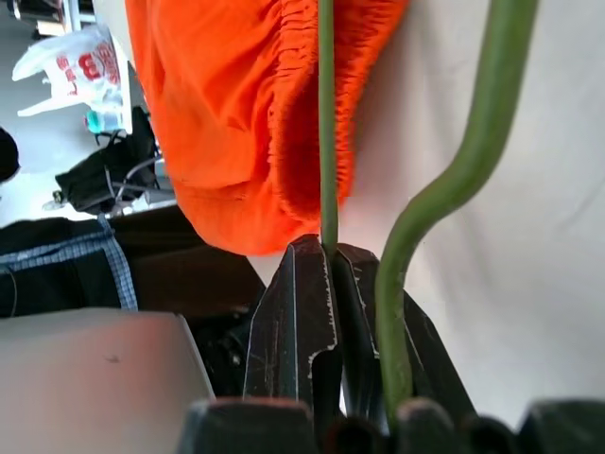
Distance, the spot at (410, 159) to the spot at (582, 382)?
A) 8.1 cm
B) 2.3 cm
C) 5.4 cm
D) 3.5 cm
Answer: A)
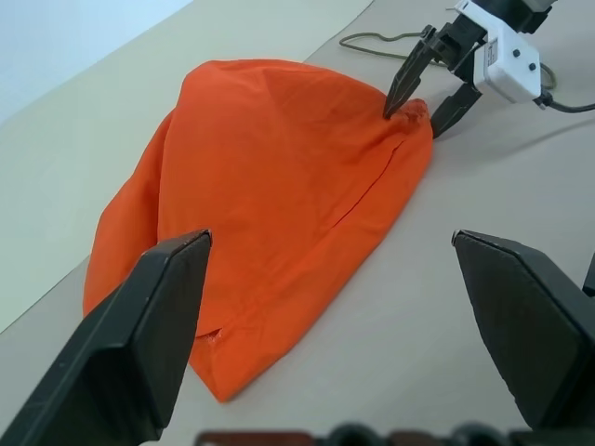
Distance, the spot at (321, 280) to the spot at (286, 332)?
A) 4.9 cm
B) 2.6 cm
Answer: A)
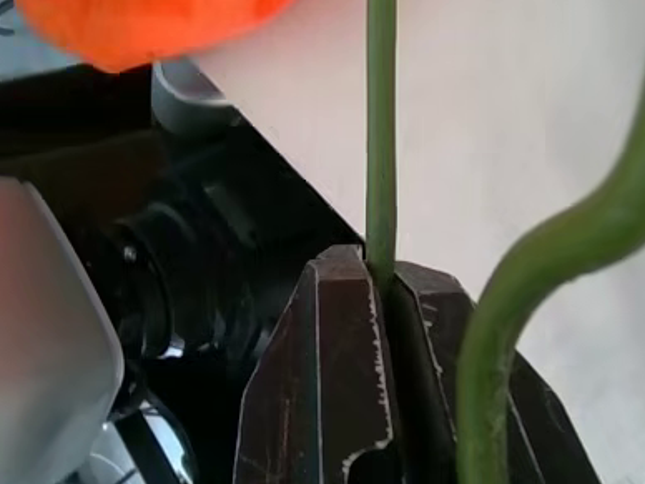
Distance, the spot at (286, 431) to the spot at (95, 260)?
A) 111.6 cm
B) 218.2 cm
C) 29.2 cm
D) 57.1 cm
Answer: C)
